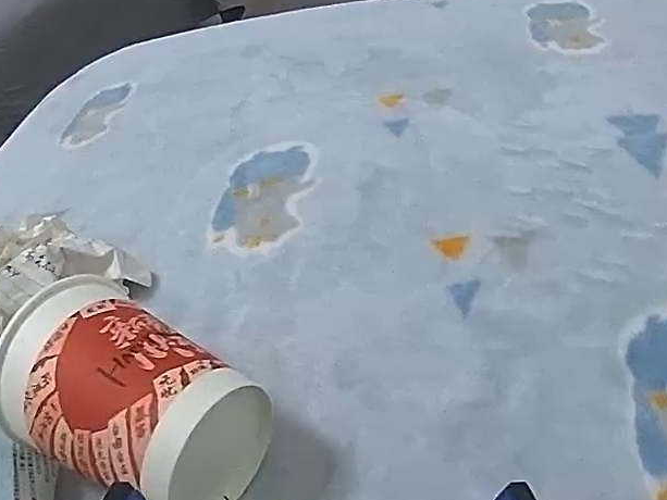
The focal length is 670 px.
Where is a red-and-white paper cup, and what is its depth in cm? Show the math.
Pixel: (95, 380)
Edge pixels: (81, 474), (176, 332)
Span in pixels = √((176 - 81)² + (474 - 332)²) = 171 px
True span ≈ 5.6 cm
Distance = focal length × true span / span in pixels = 670 × 5.6 / 171 = 21.9 cm
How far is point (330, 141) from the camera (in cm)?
35.8
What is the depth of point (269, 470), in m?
0.234
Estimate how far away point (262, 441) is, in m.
0.231
